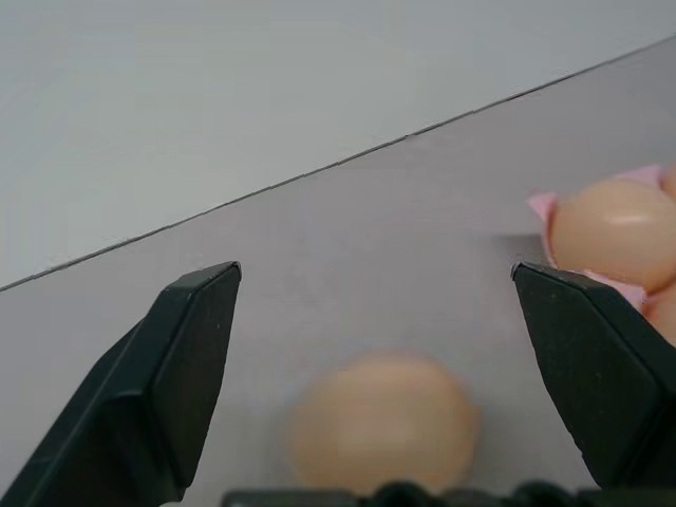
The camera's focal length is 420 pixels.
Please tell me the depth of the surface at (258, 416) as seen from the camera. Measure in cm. Roughly 11.1 centimetres.
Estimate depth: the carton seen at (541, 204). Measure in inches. Roughly 6.0 inches.
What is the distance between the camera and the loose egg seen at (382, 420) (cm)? Roughly 9.6 centimetres.
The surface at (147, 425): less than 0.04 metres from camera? No.
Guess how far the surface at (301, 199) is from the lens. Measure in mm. Roughly 189 millimetres.
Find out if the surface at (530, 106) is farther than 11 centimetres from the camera Yes.
